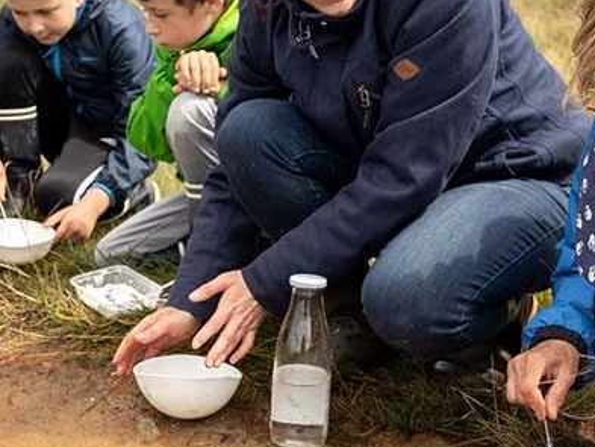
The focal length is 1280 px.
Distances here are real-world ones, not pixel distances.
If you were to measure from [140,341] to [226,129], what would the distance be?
682 millimetres

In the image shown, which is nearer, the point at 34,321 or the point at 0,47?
the point at 34,321

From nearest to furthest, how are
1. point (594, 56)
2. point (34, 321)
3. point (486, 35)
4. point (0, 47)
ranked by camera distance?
point (594, 56), point (486, 35), point (34, 321), point (0, 47)

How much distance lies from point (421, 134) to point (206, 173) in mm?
1174

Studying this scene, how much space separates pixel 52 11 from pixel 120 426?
1849mm

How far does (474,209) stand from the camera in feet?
10.7

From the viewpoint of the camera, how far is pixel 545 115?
11.2 feet

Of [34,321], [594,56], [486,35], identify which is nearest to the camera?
[594,56]

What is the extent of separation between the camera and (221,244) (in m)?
3.59

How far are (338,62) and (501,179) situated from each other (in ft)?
1.71

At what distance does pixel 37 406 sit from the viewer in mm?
3528

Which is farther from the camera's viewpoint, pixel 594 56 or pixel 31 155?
pixel 31 155

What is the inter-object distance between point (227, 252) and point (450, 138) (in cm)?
75

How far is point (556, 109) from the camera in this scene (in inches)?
136

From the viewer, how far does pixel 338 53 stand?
336 cm

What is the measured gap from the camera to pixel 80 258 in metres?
4.49

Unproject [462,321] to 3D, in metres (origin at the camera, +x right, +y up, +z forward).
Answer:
(0.41, -0.24, 3.24)

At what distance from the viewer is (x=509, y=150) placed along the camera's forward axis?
3.38 metres

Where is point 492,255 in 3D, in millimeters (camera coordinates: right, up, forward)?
(480, -78, 3233)

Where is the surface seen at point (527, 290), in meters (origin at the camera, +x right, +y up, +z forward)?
(0.58, -0.17, 3.35)

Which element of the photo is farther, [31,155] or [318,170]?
[31,155]

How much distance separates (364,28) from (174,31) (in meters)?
1.07

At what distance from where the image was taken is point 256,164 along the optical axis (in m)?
3.53
